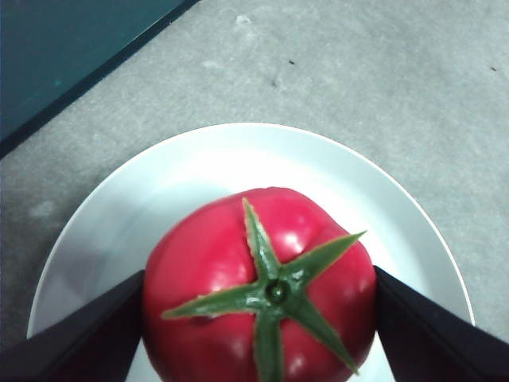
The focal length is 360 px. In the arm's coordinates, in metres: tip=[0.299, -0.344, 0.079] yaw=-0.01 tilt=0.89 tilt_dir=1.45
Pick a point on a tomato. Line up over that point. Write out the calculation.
Tomato: at (258, 295)
Spot straight below the gripper: (263, 278)
Gap right in the image ≈ -0.004 m
Gap up in the image ≈ -0.011 m
Image right, in the arm's axes = (cos(yaw), sin(yaw)) = (cos(-0.01), sin(-0.01)) = (1.000, -0.010)
Image up, in the arm's axes = (-sin(yaw), cos(yaw)) = (0.010, 1.000)
Move = gap right · image right + gap up · image up = -0.004 · (1.000, -0.010) + (-0.011) · (0.010, 1.000) = (-0.004, -0.011) m
Goal = tip + move = (0.299, -0.344) + (-0.004, -0.011) = (0.295, -0.355) m
Distance to move = √((-0.004)² + (-0.011)²) = 0.012 m
Already lined up (within 0.02 m)? 0.012 < 0.02, so yes
